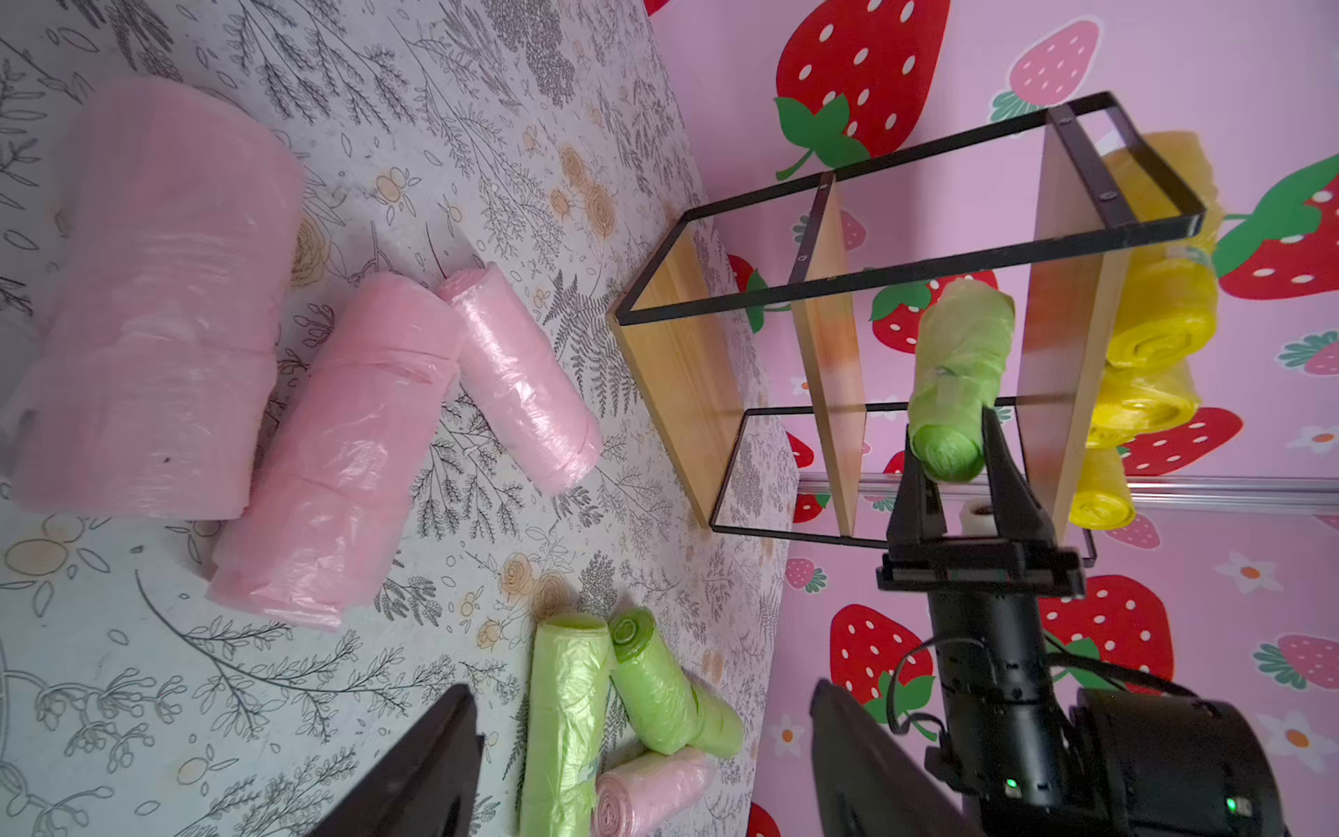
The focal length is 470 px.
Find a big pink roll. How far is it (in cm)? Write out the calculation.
Pixel: (513, 379)
Endpoints: (449, 279), (582, 478)
Apparent span = √((582 - 449)² + (478 - 279)²) = 239 px
Physical span ≈ 13.8 cm
Distance = focal length · physical span / apparent span = 470 · 13.8 / 239 = 27.1 cm
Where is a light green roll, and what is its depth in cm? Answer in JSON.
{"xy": [648, 675], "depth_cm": 38.3}
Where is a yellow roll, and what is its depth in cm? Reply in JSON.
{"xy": [1104, 507], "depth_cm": 38.3}
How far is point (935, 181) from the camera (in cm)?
55.0
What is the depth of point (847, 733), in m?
0.081
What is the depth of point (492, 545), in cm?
30.5
